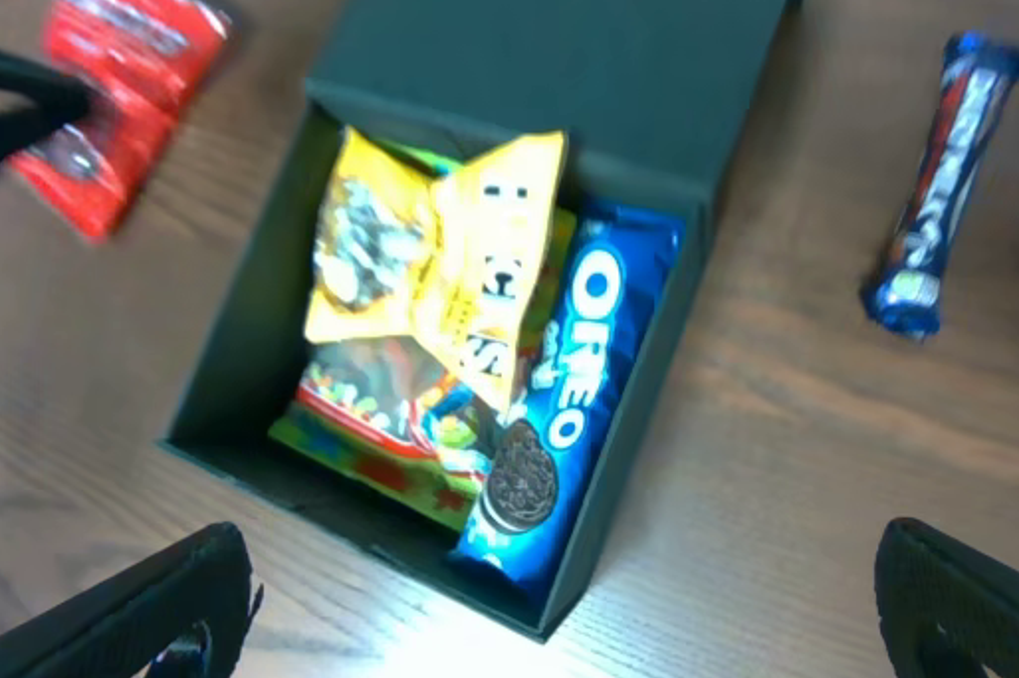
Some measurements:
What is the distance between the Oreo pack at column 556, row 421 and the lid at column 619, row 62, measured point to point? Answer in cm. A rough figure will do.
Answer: It comes to 15 centimetres.
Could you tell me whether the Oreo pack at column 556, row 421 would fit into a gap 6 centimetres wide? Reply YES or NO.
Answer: YES
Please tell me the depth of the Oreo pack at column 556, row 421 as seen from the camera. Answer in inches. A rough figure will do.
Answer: It's about 11 inches away.
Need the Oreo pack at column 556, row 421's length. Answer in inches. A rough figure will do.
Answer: Approximately 6 inches.
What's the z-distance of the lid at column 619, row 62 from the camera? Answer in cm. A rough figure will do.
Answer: About 27 centimetres from the camera.
